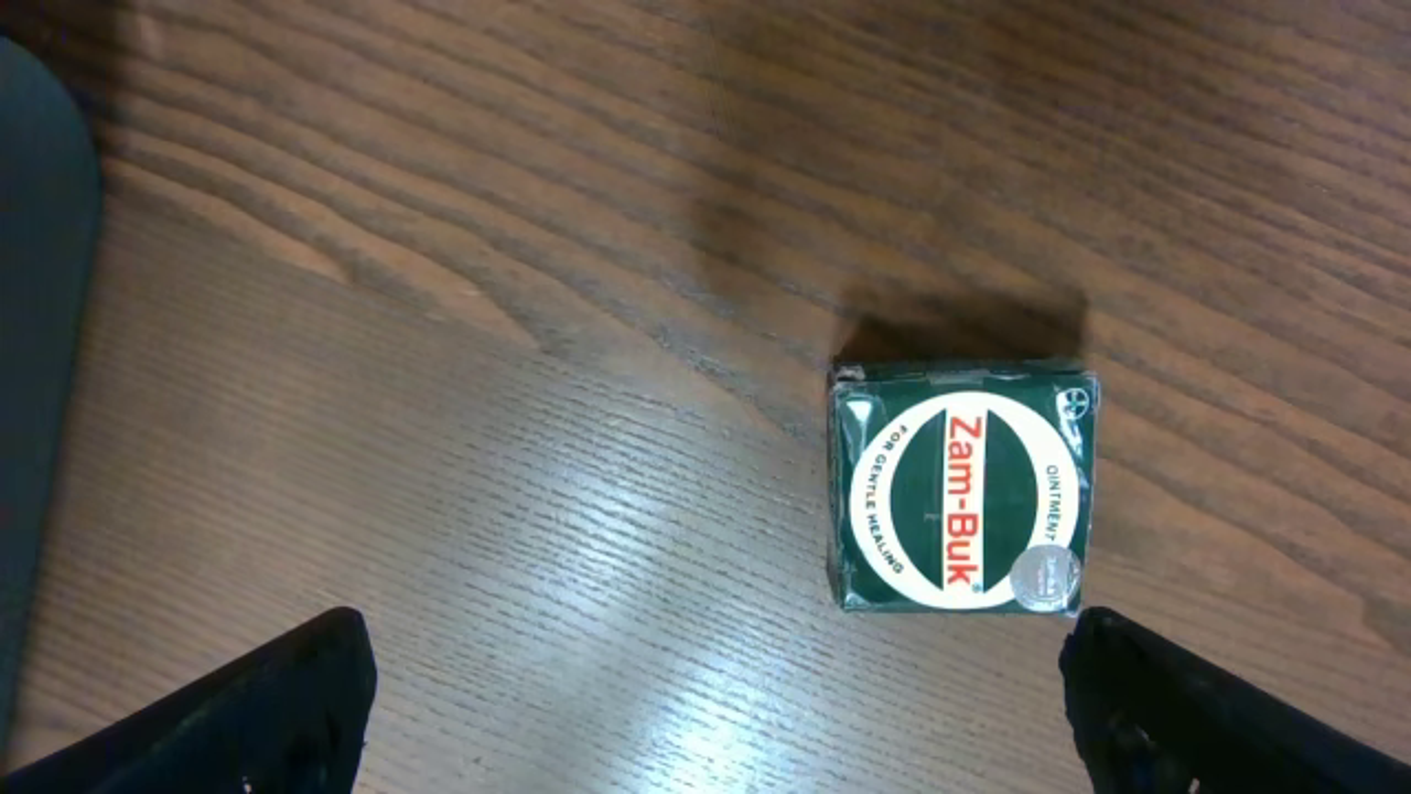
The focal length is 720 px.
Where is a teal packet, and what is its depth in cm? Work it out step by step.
Pixel: (962, 440)
Endpoints: (830, 488), (1092, 488)
Span in the image = 1092 − 830 = 262 px
Physical span ≈ 6.3 cm
Distance from the camera = focal length × physical span / span in the image = 720 × 6.3 / 262 = 17.3 cm
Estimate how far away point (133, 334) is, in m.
0.22
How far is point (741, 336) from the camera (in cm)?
19.9
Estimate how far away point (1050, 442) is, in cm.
17.2
